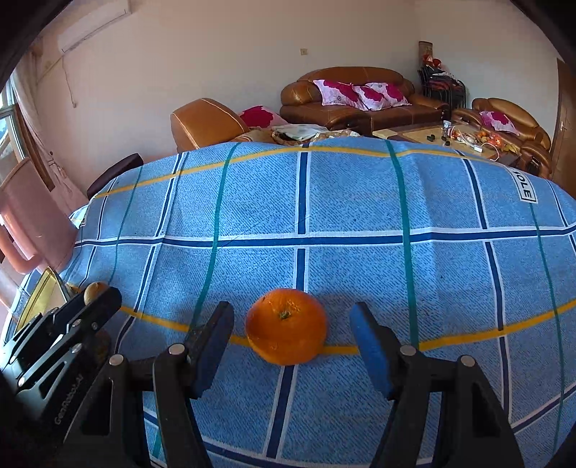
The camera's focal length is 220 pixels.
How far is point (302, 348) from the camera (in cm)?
11.0
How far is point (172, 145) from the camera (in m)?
1.91
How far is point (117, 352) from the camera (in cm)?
13.7
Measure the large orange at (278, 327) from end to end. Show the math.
Real span ≈ 4.6 cm
Edges: (245, 327), (327, 327)
Span in the image = 327 − 245 = 82 px
